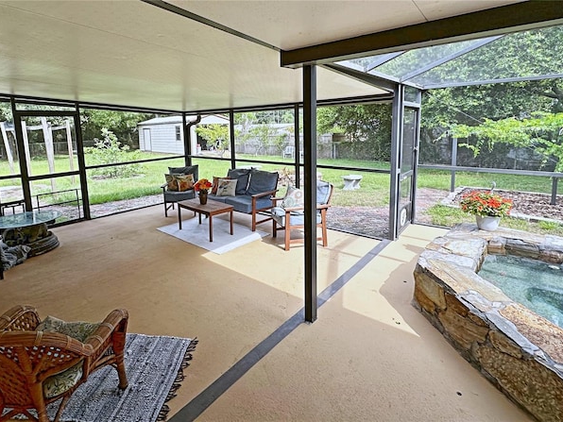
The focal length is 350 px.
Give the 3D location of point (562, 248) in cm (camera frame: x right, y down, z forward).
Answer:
(303, 41, 372)

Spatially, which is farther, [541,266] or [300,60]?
[541,266]

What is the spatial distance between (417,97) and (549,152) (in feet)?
6.21

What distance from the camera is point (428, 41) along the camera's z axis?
199 centimetres

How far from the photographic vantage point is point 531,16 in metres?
1.66

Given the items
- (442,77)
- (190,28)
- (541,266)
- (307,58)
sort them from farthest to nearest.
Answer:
(442,77) → (541,266) → (307,58) → (190,28)

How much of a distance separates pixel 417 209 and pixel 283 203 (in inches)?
94.5

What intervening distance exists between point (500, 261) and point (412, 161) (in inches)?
83.5

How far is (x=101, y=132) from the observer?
7310 mm

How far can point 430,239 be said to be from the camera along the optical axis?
16.3ft

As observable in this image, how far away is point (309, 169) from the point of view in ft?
9.21

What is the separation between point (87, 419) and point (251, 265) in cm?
241

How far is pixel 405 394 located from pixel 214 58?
2.79 m

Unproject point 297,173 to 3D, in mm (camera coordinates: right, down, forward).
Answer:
(285, -684, 6351)

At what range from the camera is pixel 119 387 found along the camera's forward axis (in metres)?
2.26

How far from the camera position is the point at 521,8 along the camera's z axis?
65.6 inches

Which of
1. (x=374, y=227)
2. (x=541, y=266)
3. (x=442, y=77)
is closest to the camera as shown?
(x=541, y=266)

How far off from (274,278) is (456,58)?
3.39 m

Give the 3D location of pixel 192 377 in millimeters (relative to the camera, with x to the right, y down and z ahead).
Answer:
(-602, 1124, 2389)

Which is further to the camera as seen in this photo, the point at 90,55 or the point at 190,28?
the point at 90,55

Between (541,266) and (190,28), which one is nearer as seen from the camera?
(190,28)

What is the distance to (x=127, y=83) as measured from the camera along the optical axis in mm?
4150

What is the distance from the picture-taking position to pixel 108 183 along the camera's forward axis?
7425mm
